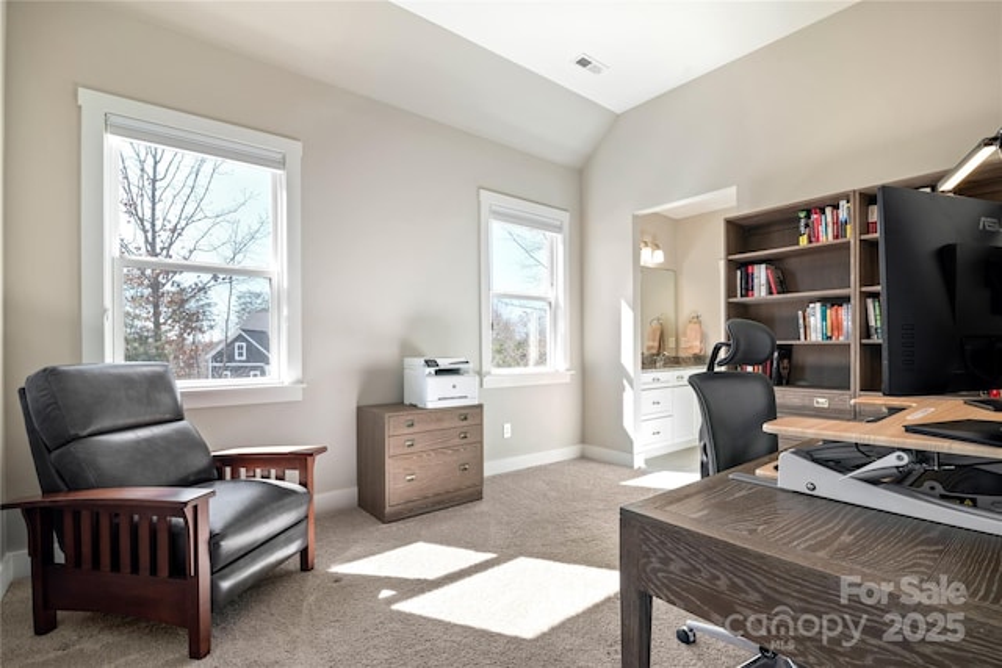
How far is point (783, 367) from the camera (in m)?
3.305
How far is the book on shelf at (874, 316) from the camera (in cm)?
279.3
